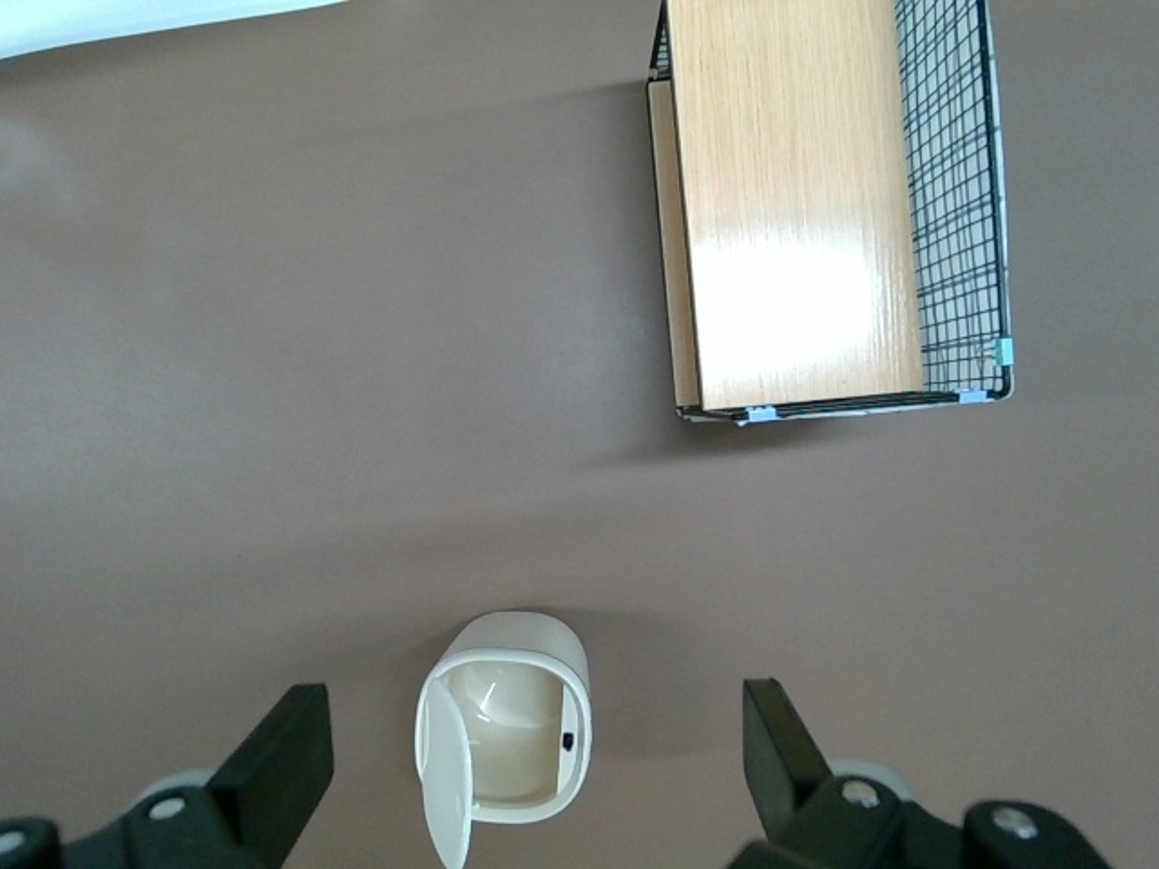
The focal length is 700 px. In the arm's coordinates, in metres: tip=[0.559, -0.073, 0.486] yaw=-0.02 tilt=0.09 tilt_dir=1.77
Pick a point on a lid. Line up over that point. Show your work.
Lid: pixel (448, 786)
Going straight down, the gripper lands at: (591, 471)
Offset right in the picture ≈ -0.108 m
Offset up in the picture ≈ -0.222 m
Picture right, in the arm's axes = (cos(yaw), sin(yaw)) = (cos(-0.02), sin(-0.02)) = (1.000, -0.020)
Picture up, in the arm's axes = (-sin(yaw), cos(yaw)) = (0.020, 1.000)
Move = offset right × picture right + offset up × picture up = -0.108 × (1.000, -0.020) + (-0.222) × (0.020, 1.000) = (-0.112, -0.220) m
Target = tip + move = (0.559, -0.073) + (-0.112, -0.220) = (0.447, -0.293) m
Length of the move = √((-0.112)² + (-0.220)²) = 0.247 m
Already lined up (within 0.02 m)? 0.247 ≥ 0.02, so no
